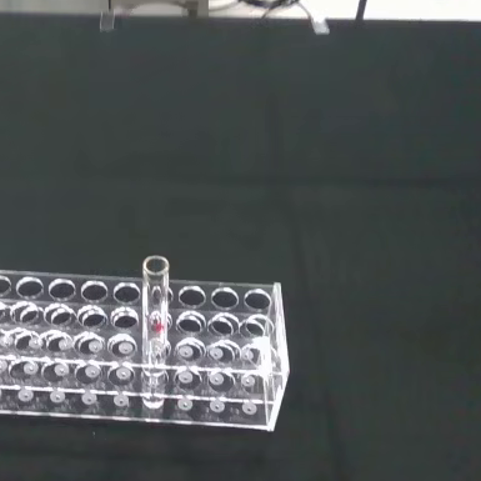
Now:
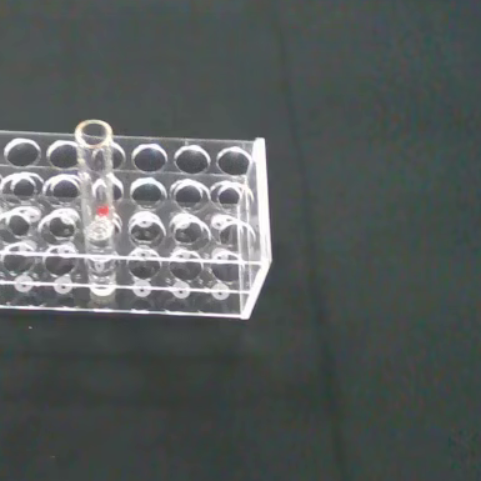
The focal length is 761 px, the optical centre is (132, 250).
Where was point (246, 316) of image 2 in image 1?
[271, 428]
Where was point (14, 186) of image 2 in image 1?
[86, 318]
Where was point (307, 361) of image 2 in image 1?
[323, 466]
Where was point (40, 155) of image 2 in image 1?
[107, 293]
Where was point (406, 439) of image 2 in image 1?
out of view
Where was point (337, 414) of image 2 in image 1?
out of view
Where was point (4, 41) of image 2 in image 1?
[74, 216]
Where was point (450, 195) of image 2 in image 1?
[436, 337]
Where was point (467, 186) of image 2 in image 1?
[451, 331]
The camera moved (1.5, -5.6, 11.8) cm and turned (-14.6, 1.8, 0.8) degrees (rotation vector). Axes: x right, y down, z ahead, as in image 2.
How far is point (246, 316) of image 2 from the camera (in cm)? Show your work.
Same point in image 1: (271, 428)
Lens distortion: small
Without the rotation = (271, 428) rotated by (14.6, -1.8, -0.8) degrees = (244, 229)
Shift in y = 229 − 316 = -87 px
Pixels from centre = 229 − 250 = -21 px
Depth = (focal length × move down − pixels from centre × move ahead) / shift = (761 × (-5.6) − (-21) × 11.8) / (-87) = (-4261.6 − (-247.8)) / (-87) = -4013.8 / (-87) = 46.1 cm
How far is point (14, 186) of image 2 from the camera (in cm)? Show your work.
Same point in image 1: (86, 318)
Lens distortion: small
Without the rotation = (86, 318) rotated by (14.6, -1.8, -0.8) degrees = (61, 123)
Shift in y = 123 − 186 = -63 px
Pixels from centre = 123 − 250 = -127 px
Depth = (focal length × move down − pixels from centre × move ahead) / shift = (761 × (-5.6) − (-127) × 11.8) / (-63) = (-4261.6 − (-1498.6)) / (-63) = -2763 / (-63) = 43.9 cm
